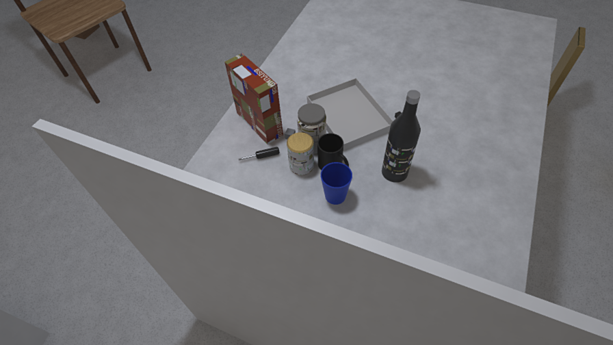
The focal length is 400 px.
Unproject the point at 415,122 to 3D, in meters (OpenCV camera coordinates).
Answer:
(0.265, -0.122, 0.974)

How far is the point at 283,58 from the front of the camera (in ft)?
4.862

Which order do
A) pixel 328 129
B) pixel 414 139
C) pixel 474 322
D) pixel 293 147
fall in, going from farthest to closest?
pixel 328 129 > pixel 293 147 > pixel 414 139 > pixel 474 322

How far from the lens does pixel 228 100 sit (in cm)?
241.3

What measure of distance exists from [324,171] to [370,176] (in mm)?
164

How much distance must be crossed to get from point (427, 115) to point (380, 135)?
0.182m

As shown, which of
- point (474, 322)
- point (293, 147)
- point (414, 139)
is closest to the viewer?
point (474, 322)

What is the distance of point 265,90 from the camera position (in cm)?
107.6

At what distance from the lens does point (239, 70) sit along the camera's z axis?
112.8cm

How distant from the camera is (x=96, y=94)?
2.483m

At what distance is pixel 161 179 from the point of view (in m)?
0.659

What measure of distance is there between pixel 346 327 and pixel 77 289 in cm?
139.9

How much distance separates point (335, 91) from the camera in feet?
4.462

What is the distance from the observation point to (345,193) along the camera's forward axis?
1.062 metres

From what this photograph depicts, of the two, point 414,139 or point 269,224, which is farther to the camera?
point 414,139

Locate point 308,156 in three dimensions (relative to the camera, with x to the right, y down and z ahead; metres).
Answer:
(0.005, -0.044, 1.103)

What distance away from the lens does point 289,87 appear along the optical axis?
138.7 centimetres

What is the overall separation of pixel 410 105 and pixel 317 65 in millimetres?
607

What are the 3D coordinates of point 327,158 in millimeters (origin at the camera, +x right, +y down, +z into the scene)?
(58, -39, 1113)

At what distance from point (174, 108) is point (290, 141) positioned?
1.515 metres

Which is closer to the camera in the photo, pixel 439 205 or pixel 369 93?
pixel 439 205

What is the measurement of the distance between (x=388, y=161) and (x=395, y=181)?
0.253 feet

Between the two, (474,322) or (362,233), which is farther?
(362,233)
